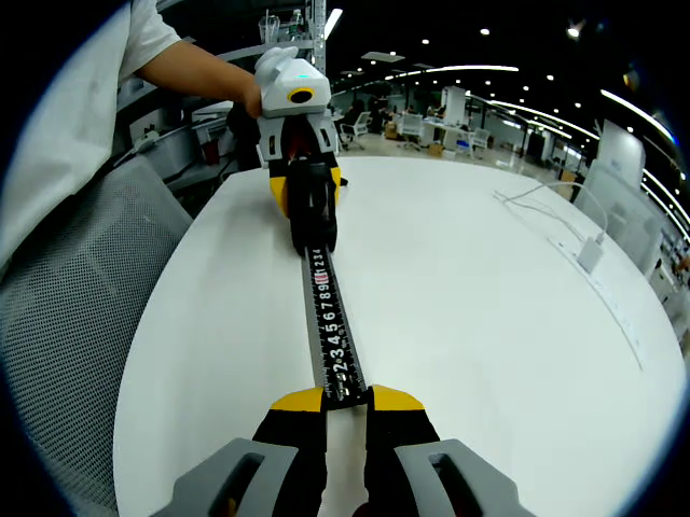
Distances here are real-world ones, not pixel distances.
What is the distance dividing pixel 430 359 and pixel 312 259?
0.428 feet

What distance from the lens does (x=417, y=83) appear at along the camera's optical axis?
12.559 ft

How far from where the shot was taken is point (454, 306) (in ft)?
0.561

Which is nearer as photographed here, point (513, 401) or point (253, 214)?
point (513, 401)

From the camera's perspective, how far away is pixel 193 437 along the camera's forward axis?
90 mm

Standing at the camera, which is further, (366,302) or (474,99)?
(474,99)

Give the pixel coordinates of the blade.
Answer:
(329, 339)

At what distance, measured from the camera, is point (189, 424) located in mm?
96

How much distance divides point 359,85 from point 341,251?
19.333 feet

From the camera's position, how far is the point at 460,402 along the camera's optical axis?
11.4 cm

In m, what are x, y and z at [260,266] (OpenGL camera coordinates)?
(-0.088, 0.007, -0.218)

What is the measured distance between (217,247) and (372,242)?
19.2 centimetres

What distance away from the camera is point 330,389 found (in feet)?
0.378

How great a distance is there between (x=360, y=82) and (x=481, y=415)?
6.074 metres

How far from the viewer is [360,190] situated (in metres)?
0.375

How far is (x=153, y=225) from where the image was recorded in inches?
9.66

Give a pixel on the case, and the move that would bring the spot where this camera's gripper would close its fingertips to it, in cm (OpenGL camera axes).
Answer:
[314, 208], offset (-3.6, 12.3, -8.1)

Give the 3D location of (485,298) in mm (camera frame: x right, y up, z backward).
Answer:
(122, -22, -175)

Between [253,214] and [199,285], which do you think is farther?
[253,214]
